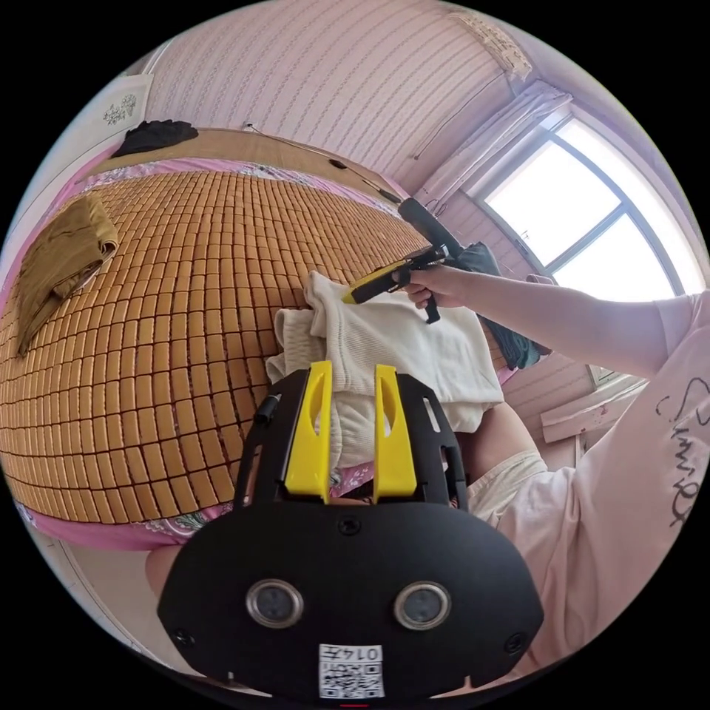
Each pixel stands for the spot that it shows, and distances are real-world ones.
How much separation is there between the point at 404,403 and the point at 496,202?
2.489 metres

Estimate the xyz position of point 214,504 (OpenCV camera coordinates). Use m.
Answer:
(-0.151, 0.150, 0.157)

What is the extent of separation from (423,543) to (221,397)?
245 millimetres

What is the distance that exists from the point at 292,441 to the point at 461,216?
2333mm

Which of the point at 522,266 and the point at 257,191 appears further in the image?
the point at 522,266

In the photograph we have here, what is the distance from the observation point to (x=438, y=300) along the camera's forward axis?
0.312m

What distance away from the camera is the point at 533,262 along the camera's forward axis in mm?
1278

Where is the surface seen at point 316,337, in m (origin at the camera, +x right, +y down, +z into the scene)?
(-0.049, -0.030, 0.249)

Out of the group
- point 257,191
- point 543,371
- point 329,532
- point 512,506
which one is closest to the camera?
point 329,532

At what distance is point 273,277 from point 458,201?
224.0cm

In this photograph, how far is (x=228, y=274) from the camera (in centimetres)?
28.6

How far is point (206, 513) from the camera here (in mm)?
151

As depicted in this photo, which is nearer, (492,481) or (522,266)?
(492,481)

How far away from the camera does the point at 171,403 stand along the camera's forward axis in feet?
0.579

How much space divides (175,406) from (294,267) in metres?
0.317

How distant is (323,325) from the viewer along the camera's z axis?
0.248m

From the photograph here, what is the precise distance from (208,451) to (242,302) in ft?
0.688

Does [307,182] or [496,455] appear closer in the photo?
[496,455]

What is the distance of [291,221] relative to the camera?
44.3cm

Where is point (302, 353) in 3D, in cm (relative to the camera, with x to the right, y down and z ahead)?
(-6.3, -1.1, 23.3)

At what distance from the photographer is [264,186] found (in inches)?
18.77

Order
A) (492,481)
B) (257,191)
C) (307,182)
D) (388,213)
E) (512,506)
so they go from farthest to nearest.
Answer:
(388,213)
(307,182)
(257,191)
(492,481)
(512,506)

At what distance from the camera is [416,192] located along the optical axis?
1.705m
